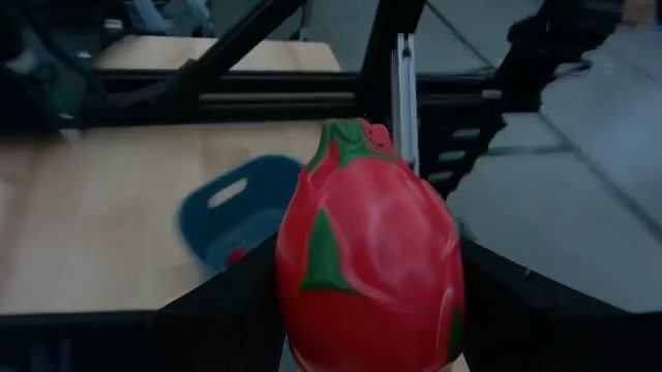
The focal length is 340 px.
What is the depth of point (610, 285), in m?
1.238
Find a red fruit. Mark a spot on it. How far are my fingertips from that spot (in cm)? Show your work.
Where the fingertips would meet: pixel (364, 247), depth ≈ 11.0 cm
Red fruit: pixel (370, 289), depth ≈ 6.7 cm
Ahead = object depth - fingertip depth = 6.7 - 11.0 = -4.3 cm
Right of the fingertips ≈ -0.3 cm
Down from the fingertips ≈ 0.1 cm
Total distance = √(ahead² + right² + down²) = √((-4.3)² + (-0.3)² + 0.1²) = 4.3 cm
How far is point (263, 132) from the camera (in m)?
0.364
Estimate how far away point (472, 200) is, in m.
1.401
